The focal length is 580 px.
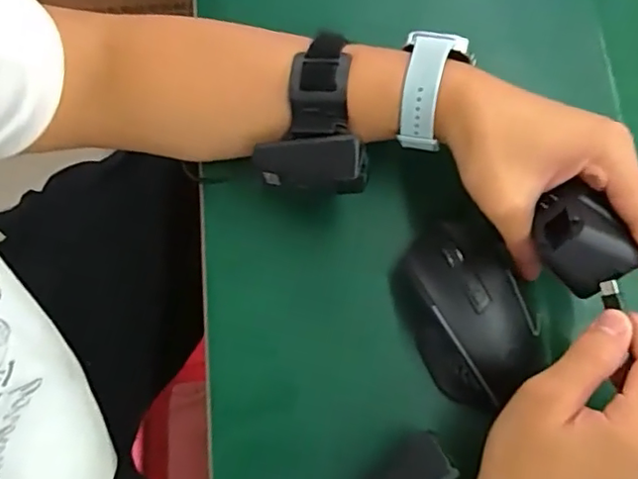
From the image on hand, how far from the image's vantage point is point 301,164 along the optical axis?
0.348 metres

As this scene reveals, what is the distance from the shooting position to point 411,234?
381 mm

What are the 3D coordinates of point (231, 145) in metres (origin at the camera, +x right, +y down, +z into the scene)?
(-0.058, -0.062, 0.382)

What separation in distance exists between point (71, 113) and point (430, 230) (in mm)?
238

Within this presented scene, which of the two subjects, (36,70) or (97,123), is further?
(97,123)

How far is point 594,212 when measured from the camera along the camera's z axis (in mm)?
301

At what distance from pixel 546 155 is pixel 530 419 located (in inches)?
5.36

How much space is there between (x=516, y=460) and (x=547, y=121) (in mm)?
177

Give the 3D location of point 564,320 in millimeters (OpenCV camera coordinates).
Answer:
(150, 49, 352)

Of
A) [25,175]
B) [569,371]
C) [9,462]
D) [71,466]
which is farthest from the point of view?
[25,175]

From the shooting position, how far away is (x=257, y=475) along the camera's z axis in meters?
0.352

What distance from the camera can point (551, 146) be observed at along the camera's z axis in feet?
1.005

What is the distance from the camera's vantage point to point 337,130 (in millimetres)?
351

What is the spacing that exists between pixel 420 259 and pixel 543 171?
91 mm

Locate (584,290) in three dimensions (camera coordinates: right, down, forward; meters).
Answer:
(0.144, 0.028, 0.312)

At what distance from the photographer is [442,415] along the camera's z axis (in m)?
0.351

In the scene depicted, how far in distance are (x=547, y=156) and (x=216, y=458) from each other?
263 mm

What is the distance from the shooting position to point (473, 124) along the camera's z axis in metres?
0.318

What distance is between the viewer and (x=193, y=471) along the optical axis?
0.848 m

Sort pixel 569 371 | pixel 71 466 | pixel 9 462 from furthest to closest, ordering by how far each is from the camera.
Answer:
pixel 71 466, pixel 9 462, pixel 569 371

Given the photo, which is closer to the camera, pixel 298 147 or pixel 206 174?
pixel 298 147

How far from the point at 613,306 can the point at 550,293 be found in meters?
0.055

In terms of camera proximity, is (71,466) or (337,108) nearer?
(337,108)
